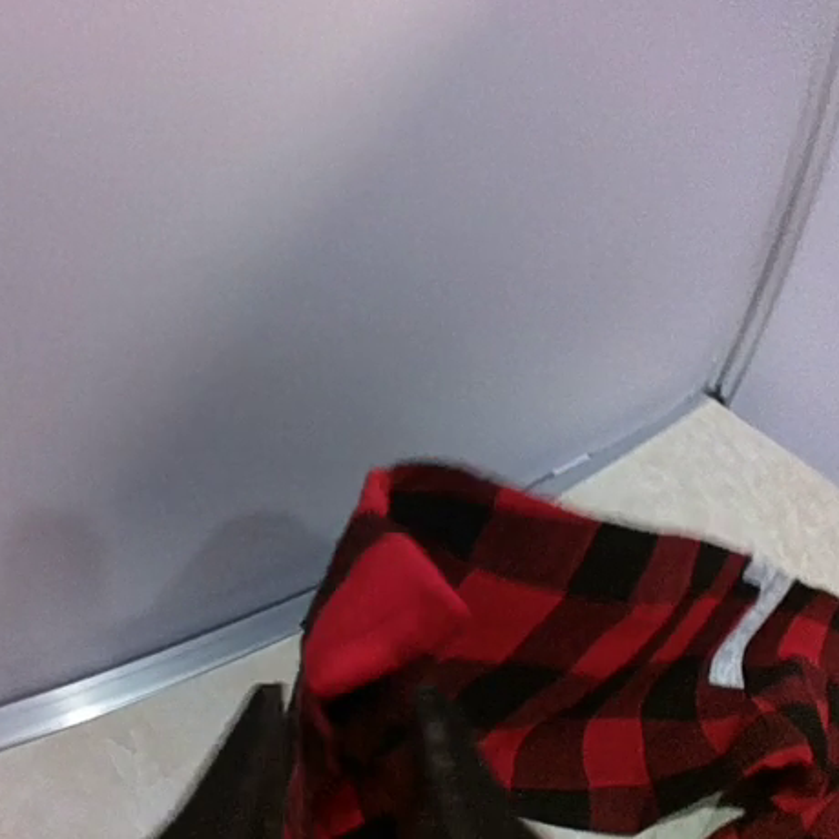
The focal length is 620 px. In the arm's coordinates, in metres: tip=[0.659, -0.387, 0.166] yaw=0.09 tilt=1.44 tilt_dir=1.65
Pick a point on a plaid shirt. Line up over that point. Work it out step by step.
Plaid shirt: pixel (571, 630)
Where the gripper would land: (348, 712)
Error right in the picture ≈ 0.079 m
Error up in the picture ≈ 0.060 m
Picture right, in the arm's axes = (cos(yaw), sin(yaw)) = (cos(0.09), sin(0.09)) = (0.996, 0.090)
Picture up, in the arm's axes = (-sin(yaw), cos(yaw)) = (-0.090, 0.996)
Move = error right × picture right + error up × picture up = 0.079 × (0.996, 0.090) + 0.060 × (-0.090, 0.996) = (0.073, 0.067) m
Goal = tip + move = (0.659, -0.387) + (0.073, 0.067) = (0.732, -0.320) m
Distance to move = √(0.073² + 0.067²) = 0.099 m
Lined up before moving (within 0.02 m)? 0.099 ≥ 0.02, so no
